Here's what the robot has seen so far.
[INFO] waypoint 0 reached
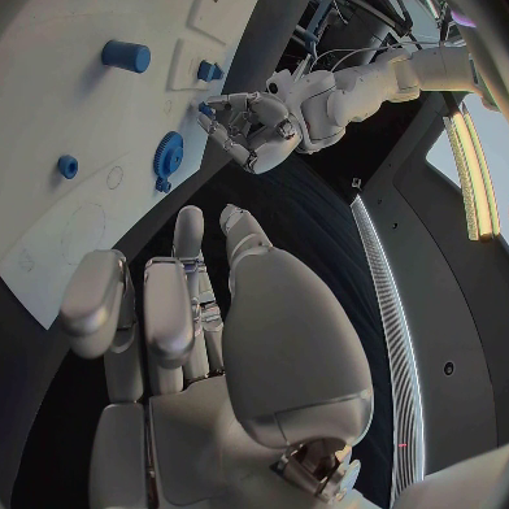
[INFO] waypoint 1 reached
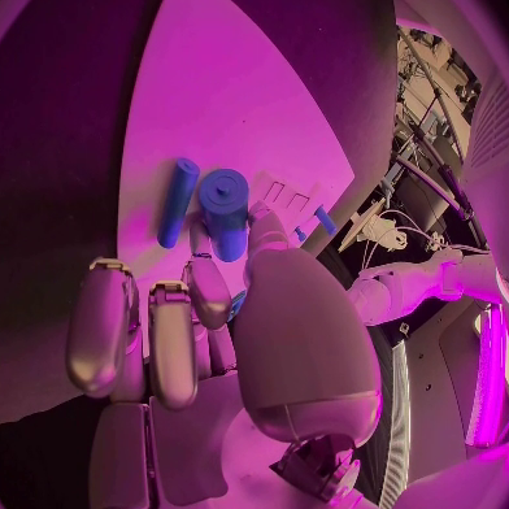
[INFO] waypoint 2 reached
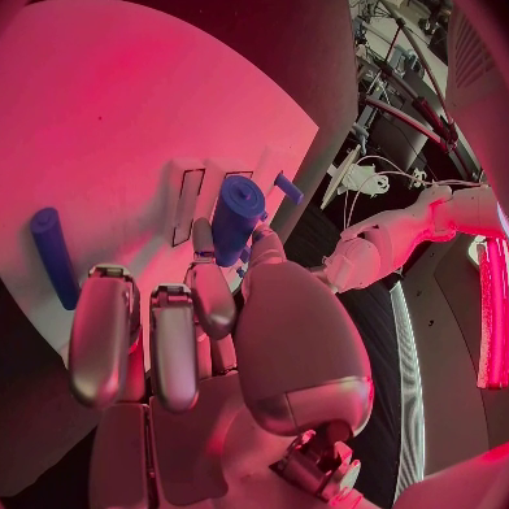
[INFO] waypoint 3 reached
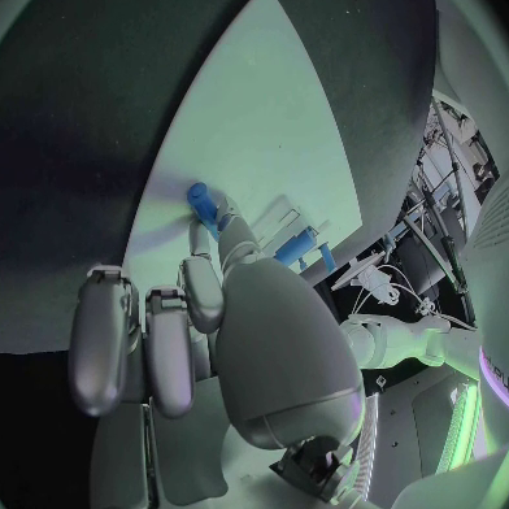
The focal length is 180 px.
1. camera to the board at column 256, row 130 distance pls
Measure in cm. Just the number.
9.7
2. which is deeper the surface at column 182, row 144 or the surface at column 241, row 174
surface at column 241, row 174
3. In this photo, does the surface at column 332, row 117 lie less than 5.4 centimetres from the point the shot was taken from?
No.
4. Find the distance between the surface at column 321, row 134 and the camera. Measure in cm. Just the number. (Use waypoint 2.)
32.2
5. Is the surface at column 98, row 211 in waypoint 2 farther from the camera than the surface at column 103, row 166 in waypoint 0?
No.
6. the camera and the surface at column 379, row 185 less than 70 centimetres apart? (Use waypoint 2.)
No.
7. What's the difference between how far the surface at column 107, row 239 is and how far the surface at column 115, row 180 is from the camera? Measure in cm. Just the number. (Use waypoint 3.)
2.3
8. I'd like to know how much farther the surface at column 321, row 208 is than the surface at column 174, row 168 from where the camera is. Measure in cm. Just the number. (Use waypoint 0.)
178.2
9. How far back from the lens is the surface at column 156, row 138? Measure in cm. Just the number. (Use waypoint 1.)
7.3
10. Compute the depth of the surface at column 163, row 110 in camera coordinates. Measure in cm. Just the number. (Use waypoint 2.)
7.5
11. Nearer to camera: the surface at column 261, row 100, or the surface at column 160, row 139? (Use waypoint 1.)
surface at column 160, row 139
